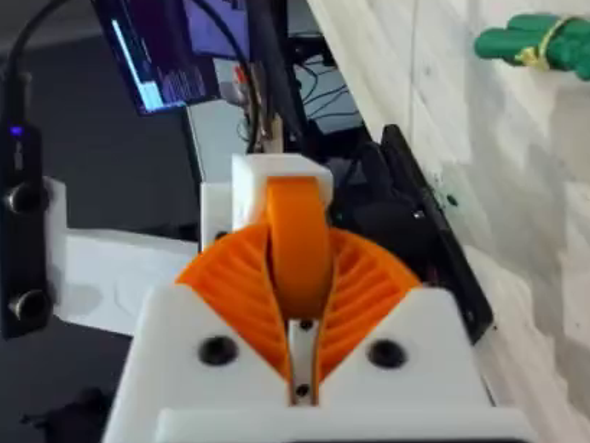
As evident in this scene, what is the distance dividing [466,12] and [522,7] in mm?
57

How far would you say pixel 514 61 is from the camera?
0.256 metres

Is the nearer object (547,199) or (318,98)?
(547,199)

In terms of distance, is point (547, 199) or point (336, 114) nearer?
point (547, 199)

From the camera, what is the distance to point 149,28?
1520 millimetres

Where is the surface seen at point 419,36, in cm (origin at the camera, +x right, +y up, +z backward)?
(9.4, 14.0, -39.7)

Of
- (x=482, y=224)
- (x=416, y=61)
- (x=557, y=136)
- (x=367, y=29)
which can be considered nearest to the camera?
(x=557, y=136)

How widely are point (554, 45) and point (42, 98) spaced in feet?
6.923

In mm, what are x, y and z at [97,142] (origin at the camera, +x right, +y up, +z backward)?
(-735, 296, -1950)

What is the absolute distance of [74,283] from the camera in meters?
0.308

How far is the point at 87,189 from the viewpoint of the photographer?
189.4cm

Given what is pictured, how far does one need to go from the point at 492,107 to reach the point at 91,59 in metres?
2.035

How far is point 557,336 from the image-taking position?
1.023 ft

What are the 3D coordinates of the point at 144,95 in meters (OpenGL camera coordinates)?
(-0.482, 0.404, -1.680)

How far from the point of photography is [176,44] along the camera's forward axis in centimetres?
157.9

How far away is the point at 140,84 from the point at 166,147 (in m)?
0.342

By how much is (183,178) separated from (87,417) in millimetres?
846

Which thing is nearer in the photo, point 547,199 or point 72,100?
point 547,199

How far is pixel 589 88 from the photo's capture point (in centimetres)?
24.0

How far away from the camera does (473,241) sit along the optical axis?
388mm

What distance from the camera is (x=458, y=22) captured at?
0.338m

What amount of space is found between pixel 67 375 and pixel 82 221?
52.2 centimetres

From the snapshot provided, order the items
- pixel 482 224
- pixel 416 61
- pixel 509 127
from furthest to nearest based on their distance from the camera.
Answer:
pixel 416 61 > pixel 482 224 > pixel 509 127
